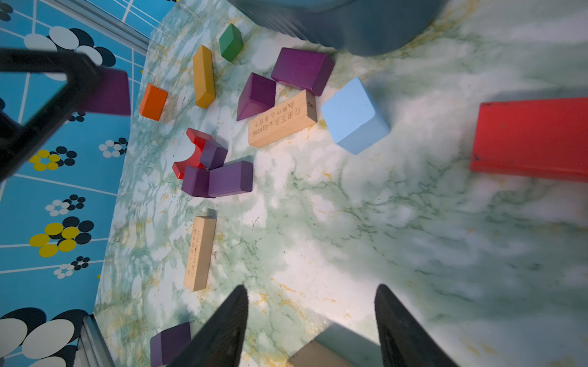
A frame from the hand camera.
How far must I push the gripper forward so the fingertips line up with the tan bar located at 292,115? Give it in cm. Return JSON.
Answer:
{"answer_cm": 11.6}
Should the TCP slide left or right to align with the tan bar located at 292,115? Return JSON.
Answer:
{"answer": "left"}
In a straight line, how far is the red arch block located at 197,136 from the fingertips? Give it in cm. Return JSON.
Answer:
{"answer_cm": 22.3}
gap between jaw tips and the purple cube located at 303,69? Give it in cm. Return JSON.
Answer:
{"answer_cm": 15.9}
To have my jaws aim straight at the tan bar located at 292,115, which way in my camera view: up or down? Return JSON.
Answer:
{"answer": "up"}
